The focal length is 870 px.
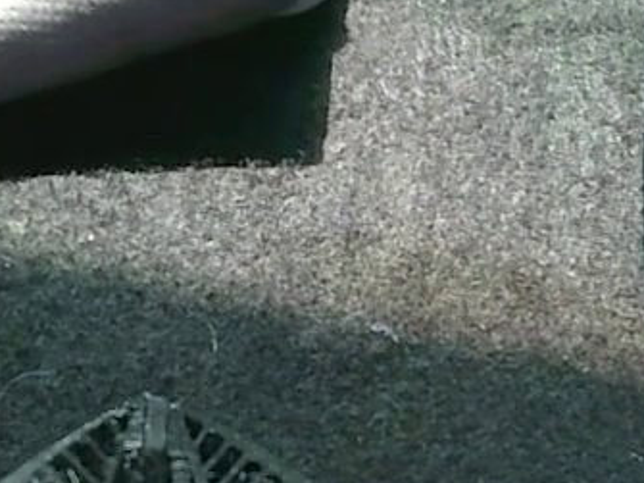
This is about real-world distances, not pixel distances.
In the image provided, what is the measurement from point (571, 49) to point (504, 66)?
0.012 meters

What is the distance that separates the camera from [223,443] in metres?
0.116

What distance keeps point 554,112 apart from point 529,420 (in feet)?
0.173

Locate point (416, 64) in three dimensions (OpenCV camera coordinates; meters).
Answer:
(0.016, -0.031, 0.156)

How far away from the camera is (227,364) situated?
139 mm

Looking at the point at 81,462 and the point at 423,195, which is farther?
the point at 423,195

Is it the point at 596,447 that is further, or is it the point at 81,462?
the point at 596,447

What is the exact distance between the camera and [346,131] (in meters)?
0.152

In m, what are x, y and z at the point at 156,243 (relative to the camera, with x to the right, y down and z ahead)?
(-0.027, 0.000, 0.142)

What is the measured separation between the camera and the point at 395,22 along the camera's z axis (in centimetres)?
15.8

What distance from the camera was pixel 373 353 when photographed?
0.144m

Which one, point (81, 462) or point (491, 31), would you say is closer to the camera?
point (81, 462)

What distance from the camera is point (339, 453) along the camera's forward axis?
0.139 metres

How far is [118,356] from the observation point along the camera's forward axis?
0.137 m

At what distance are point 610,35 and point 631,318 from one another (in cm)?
5.0

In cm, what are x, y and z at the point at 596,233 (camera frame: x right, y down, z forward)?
(4.5, -0.1, 15.4)

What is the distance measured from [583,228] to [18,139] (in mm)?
96

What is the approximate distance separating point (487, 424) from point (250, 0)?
0.077 metres

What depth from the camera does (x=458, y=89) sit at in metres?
0.157

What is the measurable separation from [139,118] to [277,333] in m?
0.043

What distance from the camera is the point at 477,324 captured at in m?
0.148
